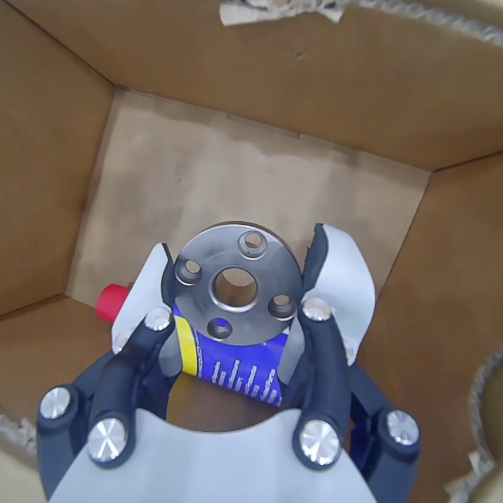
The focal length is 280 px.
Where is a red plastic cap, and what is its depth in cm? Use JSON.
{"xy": [110, 303], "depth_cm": 22.9}
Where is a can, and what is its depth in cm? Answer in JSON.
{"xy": [237, 373], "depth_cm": 19.6}
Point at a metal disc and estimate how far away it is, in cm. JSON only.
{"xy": [264, 281], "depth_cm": 11.2}
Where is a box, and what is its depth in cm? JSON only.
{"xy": [272, 95], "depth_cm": 17.7}
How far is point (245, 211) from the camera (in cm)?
24.5
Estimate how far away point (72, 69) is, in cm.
20.6
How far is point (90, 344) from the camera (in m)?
0.227
